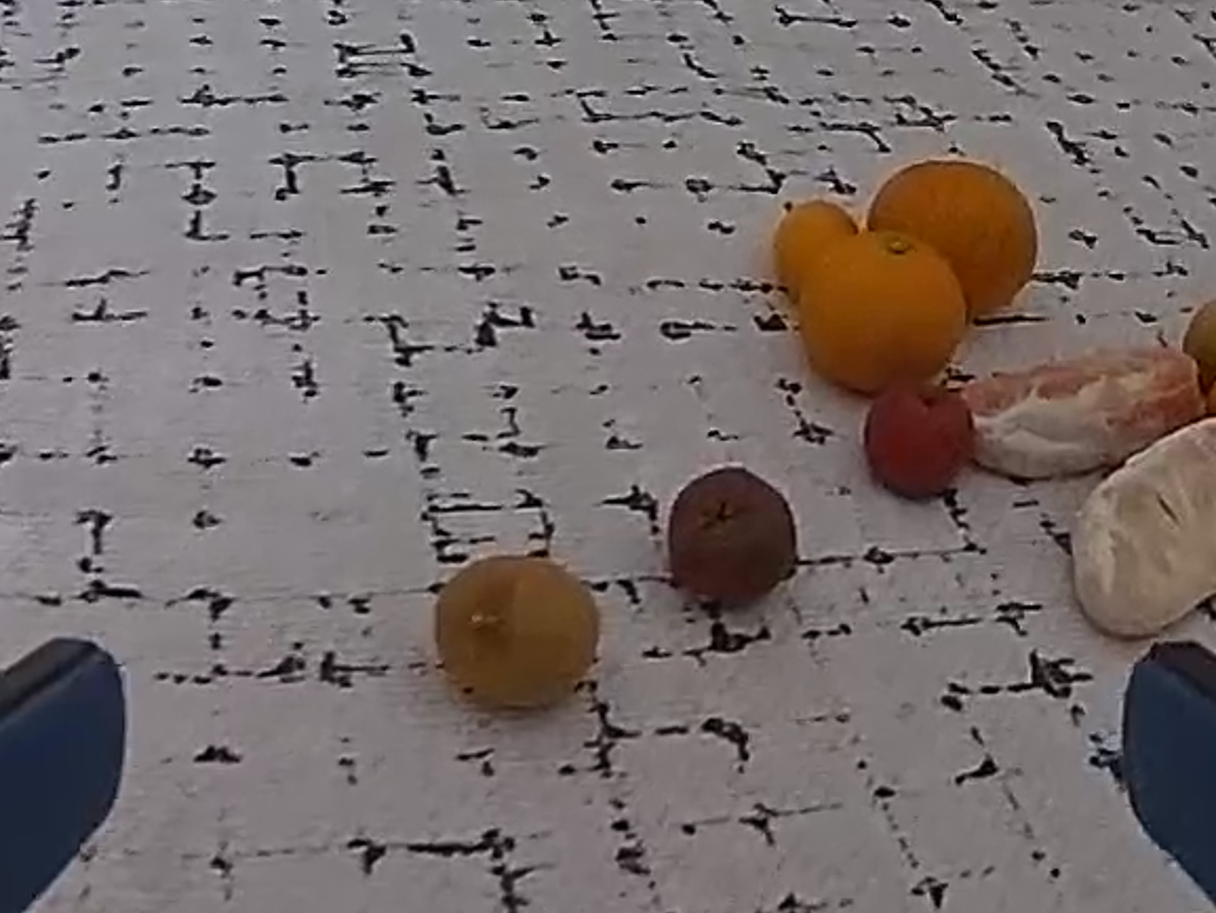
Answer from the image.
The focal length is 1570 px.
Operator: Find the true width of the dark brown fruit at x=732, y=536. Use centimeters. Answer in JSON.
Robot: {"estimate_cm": 2.4}
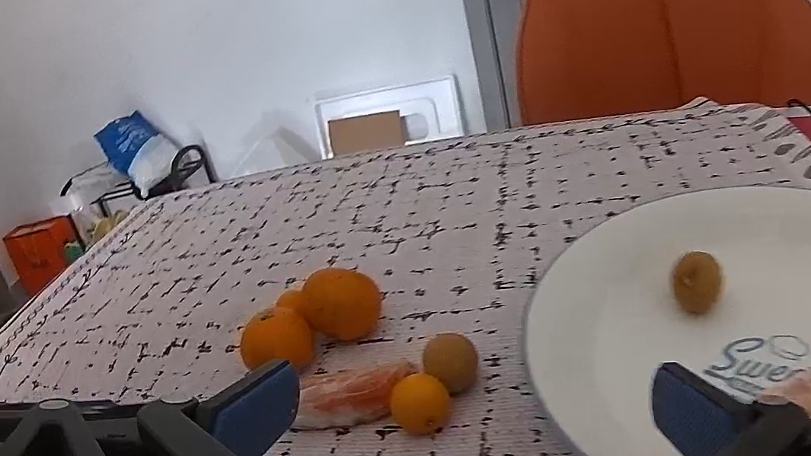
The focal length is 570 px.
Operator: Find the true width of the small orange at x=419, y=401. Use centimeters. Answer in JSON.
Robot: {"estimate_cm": 2.5}
